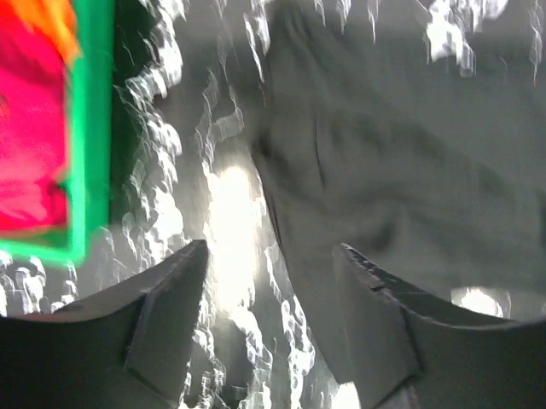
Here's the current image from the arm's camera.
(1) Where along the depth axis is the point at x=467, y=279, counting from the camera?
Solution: Approx. 13.0 inches.
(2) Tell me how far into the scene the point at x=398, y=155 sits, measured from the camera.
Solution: Approx. 12.3 inches.
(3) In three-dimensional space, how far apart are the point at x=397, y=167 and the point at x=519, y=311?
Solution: Approx. 7.7 inches.
